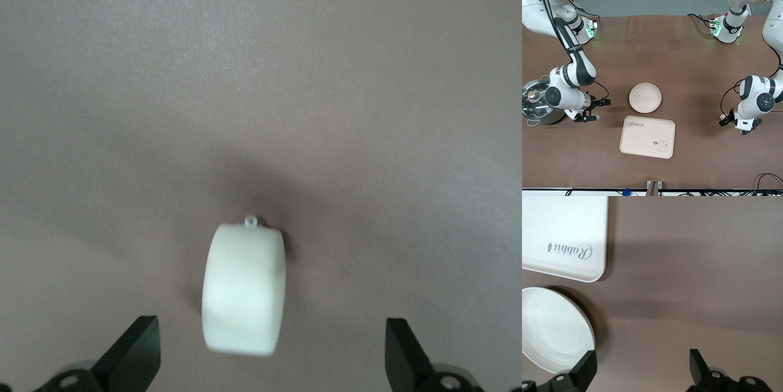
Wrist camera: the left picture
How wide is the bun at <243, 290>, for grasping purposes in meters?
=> 0.037 meters wide.
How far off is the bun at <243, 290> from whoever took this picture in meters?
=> I'd say 0.168 meters.
